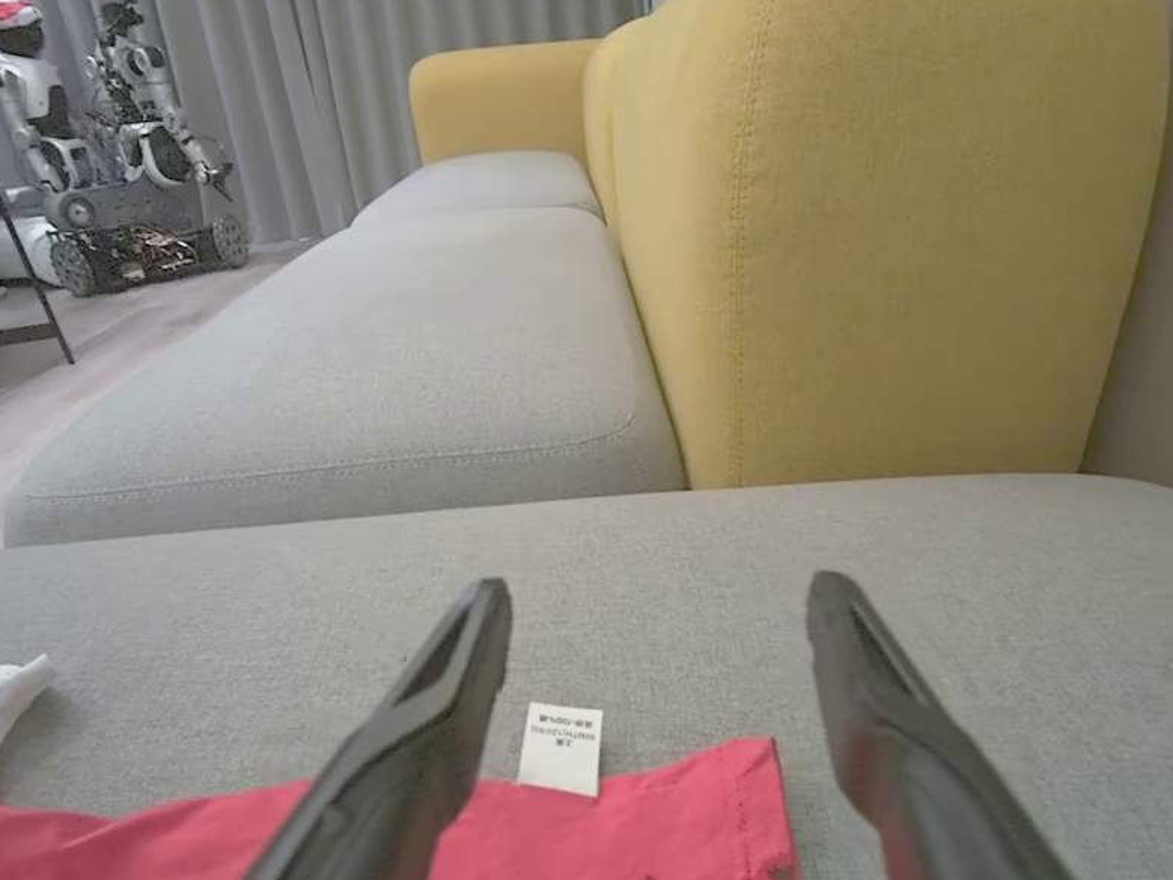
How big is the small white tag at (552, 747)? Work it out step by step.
Physical size ≈ 2.6 cm
Edges: (523, 744), (598, 753)
Size in the image = √((598 − 523)² + (753 − 744)²) = 76 px
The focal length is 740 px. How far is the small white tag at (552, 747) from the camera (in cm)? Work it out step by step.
Distance from the camera = focal length × physical size ÷ size in the image = 740 × 2.6 ÷ 76 = 25.3 cm
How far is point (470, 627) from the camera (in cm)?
9.7
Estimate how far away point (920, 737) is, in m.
0.08
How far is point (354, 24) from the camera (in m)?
3.01
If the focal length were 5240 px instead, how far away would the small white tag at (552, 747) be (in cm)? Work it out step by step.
Distance from the camera = focal length × physical size ÷ size in the image = 5240 × 2.6 ÷ 76 = 179.3 cm
